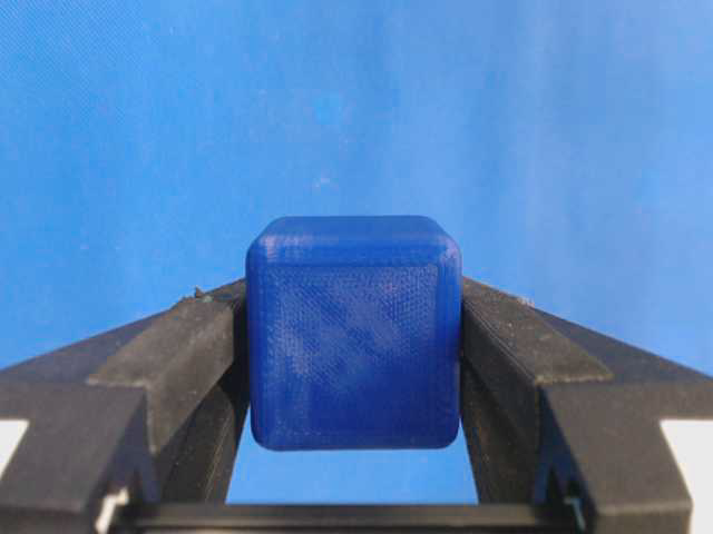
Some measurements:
> For the spot at pixel (433,412) and the spot at pixel (653,83), which is farther from the camera?
the spot at pixel (653,83)
> how far away is the spot at pixel (622,170) from the blue block seen at (354,330)
Round it. Write numbers in words.
twenty-one centimetres
> What's the distance to the blue block seen at (354,330) from the camera position? Round it. Write numbers in words.
twelve centimetres
> So how far away from us is the spot at pixel (527,97) in this picture? Round it. Write numbers in words.
twenty-eight centimetres
